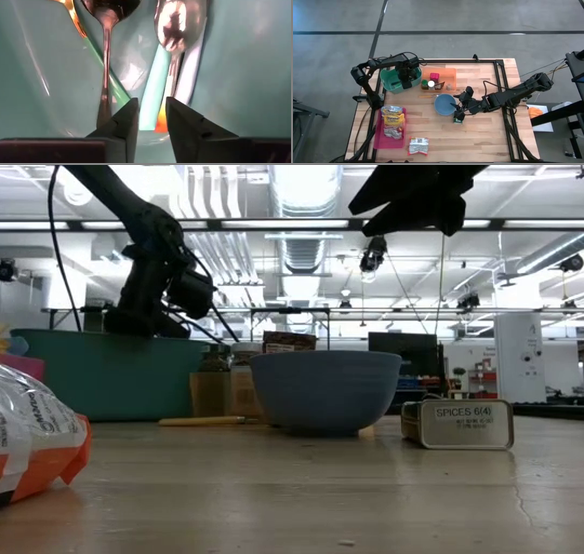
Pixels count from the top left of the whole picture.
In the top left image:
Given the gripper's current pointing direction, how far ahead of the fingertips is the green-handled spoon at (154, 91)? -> 4.1 centimeters
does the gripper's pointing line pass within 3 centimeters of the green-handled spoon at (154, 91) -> Yes
